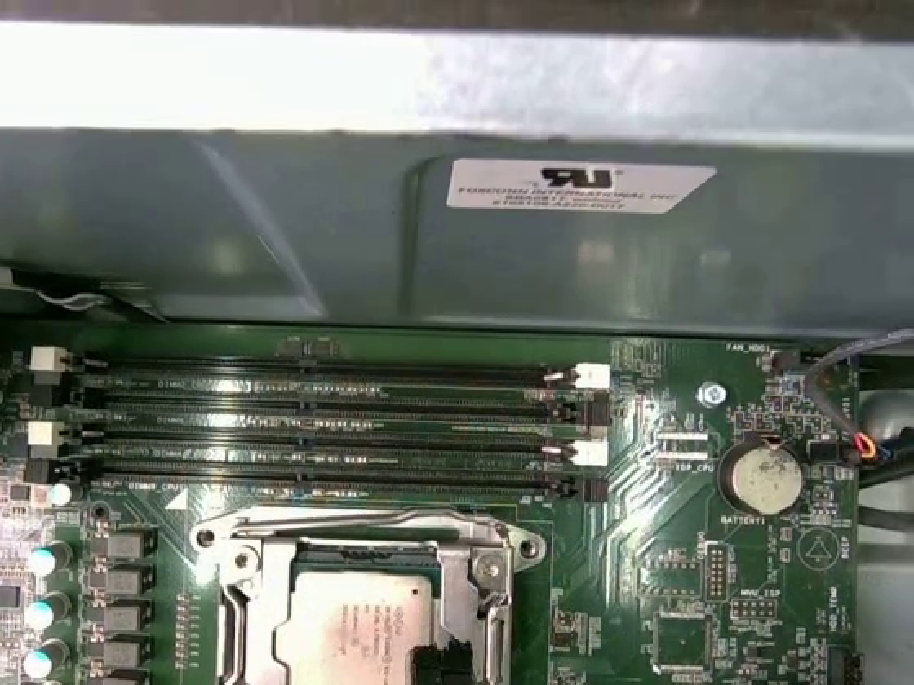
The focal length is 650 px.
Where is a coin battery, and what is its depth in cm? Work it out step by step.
Position in the image: (766, 477)
Edges: (731, 448), (791, 508)
Apparent size = sqrt((791 - 731)**2 + (508 - 448)**2) = 85 px
True size ~ 2.3 cm
Depth = focal length * true size / apparent size = 650 * 2.3 / 85 = 17.6 cm
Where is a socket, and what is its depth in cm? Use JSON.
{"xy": [361, 565], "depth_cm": 18.4}
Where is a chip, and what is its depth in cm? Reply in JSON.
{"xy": [351, 633], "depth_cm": 18.0}
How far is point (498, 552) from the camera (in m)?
0.18
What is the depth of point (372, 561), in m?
0.18
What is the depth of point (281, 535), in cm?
18.6
